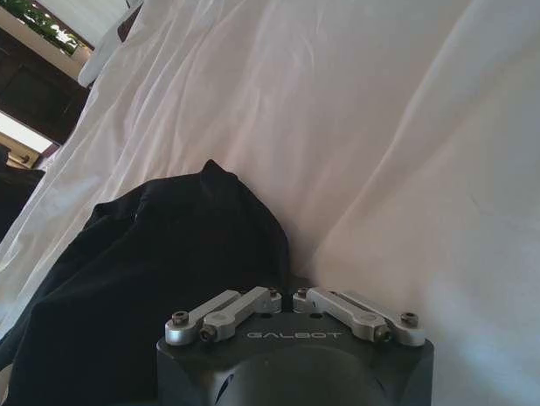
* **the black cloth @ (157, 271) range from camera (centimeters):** 24
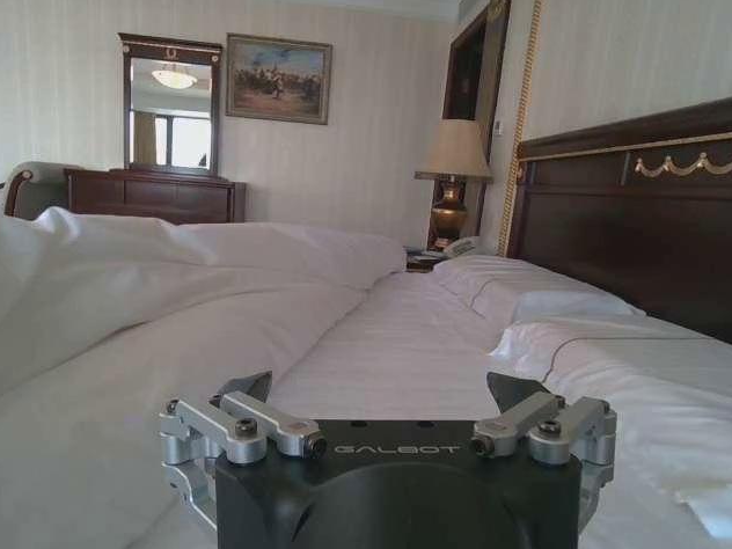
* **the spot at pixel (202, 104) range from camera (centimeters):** 344
